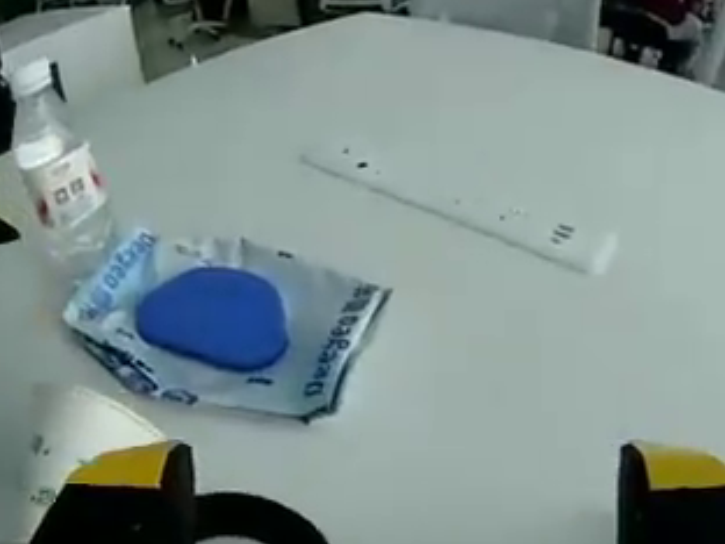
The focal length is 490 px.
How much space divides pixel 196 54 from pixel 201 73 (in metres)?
3.101

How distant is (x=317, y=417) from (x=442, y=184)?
0.265 m

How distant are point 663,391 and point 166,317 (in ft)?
1.051

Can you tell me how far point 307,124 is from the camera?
562 millimetres

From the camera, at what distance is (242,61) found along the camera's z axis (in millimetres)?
789

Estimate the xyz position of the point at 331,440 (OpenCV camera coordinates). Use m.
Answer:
(-0.018, 0.092, 0.257)

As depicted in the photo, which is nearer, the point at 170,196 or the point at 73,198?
the point at 73,198

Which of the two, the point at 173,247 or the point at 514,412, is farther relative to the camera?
the point at 173,247

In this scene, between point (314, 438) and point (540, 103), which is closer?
point (314, 438)

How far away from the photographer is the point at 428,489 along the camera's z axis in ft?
0.762

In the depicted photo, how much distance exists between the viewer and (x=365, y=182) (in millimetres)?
455

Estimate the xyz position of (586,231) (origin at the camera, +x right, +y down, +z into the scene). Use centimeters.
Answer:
(18.9, -3.2, 38.4)

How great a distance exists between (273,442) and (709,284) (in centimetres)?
34.3

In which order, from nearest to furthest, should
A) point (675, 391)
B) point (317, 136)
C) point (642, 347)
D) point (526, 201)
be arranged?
point (675, 391) < point (642, 347) < point (526, 201) < point (317, 136)

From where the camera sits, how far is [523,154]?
1.598 feet

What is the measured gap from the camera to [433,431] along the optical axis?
0.258 meters

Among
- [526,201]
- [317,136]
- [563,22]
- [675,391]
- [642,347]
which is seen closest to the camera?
[675,391]

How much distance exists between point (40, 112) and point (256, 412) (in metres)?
0.247

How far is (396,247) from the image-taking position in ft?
1.248

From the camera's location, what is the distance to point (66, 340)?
0.313m

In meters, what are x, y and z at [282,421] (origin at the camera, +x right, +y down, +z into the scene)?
(-0.045, 0.085, 0.267)

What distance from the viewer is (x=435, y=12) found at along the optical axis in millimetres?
1133

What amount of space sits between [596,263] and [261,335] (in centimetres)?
25.4
